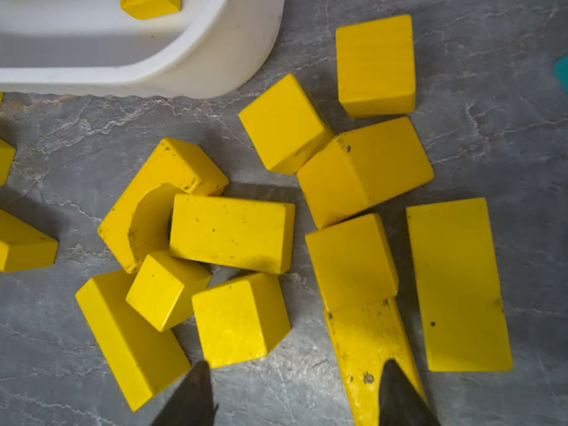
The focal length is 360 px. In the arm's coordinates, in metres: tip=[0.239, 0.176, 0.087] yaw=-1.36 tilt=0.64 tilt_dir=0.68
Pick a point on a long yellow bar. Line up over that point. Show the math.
Long yellow bar: pixel (359, 351)
Going straight down, the gripper lands at: (339, 322)
Offset right in the image ≈ 0.009 m
Offset up in the image ≈ -0.010 m
Image right, in the arm's axes = (cos(yaw), sin(yaw)) = (cos(-1.36), sin(-1.36)) = (0.209, -0.978)
Image up, in the arm's axes = (-sin(yaw), cos(yaw)) = (0.978, 0.209)
Move = offset right * image right + offset up * image up = 0.009 * (0.209, -0.978) + (-0.010) * (0.978, 0.209) = (-0.008, -0.011) m
Goal = tip + move = (0.239, 0.176) + (-0.008, -0.011) = (0.231, 0.165) m
Length of the move = sqrt((-0.008)^2 + (-0.011)^2) = 0.014 m
Lined up already (within 0.02 m)? 0.014 < 0.02, so yes
